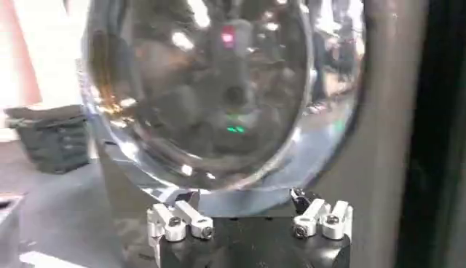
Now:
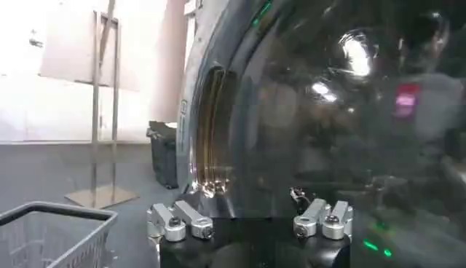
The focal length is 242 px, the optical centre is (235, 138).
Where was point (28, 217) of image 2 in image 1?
out of view
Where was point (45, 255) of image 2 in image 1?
out of view
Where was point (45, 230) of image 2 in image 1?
out of view
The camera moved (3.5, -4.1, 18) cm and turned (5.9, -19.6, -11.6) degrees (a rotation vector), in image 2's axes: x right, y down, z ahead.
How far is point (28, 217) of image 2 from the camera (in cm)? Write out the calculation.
Match in image 1: out of view, so can't triangulate
Estimated depth ≈ 74.9 cm
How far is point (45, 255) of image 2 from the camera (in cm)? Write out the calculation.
Match in image 1: out of view, so can't triangulate
Estimated depth ≈ 79.4 cm
